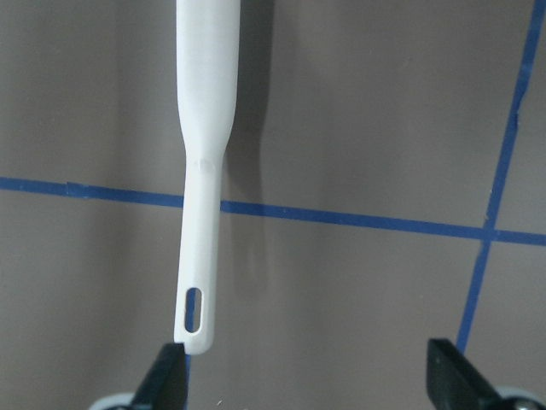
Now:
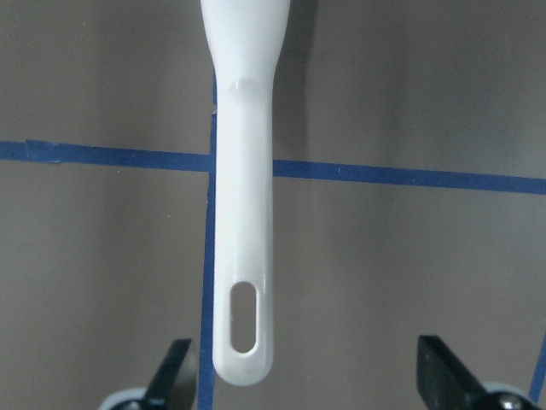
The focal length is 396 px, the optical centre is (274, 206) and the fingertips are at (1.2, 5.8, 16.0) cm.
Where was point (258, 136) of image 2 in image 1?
[210, 194]
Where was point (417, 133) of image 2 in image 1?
[343, 187]
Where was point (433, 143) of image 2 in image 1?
[356, 195]
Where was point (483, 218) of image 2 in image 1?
[396, 250]
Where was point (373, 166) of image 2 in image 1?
[310, 210]
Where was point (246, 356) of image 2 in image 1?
[193, 335]
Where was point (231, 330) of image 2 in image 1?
[185, 318]
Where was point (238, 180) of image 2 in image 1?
[194, 223]
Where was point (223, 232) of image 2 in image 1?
[184, 255]
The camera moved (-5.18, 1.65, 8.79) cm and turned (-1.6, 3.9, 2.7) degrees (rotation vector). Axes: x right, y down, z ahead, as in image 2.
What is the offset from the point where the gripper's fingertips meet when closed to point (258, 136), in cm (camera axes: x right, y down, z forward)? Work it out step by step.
Same point in image 1: (210, 194)
Lens distortion: small
Corrected for the turn = (210, 194) rotated by (1.6, -3.9, -2.7) degrees = (181, 186)
Shift in x = 181 − 258 = -77 px
Pixels from centre = 181 − 274 = -93 px
Depth = (focal length × move right − pixels from centre × move ahead) / shift = (396 × (-5.18) − (-93) × 8.79) / (-77) = (-2051.28 − (-817.47)) / (-77) = -1233.81 / (-77) = 16.0 cm
Right of the camera = (x − centre x) × depth / focal length = (258 − 274) × 16.0 / 396 = -0.6 cm
Down from the camera = (y − centre y) × depth / focal length = (136 − 206) × 16.0 / 396 = -2.8 cm
From the fingertips = (right, down, depth) − fingertips = (-0.6, -2.8, 16.0) − (1.2, 5.8, 16.0) = (-1.8, -8.6, 0.0) cm
Between the fingers? no
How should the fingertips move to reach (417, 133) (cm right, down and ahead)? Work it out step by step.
Same point in image 1: (343, 187)
Lens distortion: small
Corrected for the turn = (343, 187) rotated by (1.6, -3.9, -2.7) degrees = (314, 174)
Shift in x = 314 − 417 = -103 px
Pixels from centre = 314 − 274 = 40 px
Depth = (focal length × move right − pixels from centre × move ahead) / shift = (396 × (-5.18) − 40 × 8.79) / (-103) = (-2051.28 − 351.6) / (-103) = -2402.88 / (-103) = 23.3 cm
Right of the camera = (x − centre x) × depth / focal length = (417 − 274) × 23.3 / 396 = 8.4 cm
Down from the camera = (y − centre y) × depth / focal length = (133 − 206) × 23.3 / 396 = -4.3 cm
From the fingertips = (right, down, depth) − fingertips = (8.4, -4.3, 23.3) − (1.2, 5.8, 16.0) = (7.2, -10.1, 7.3) cm
Between the fingers? no
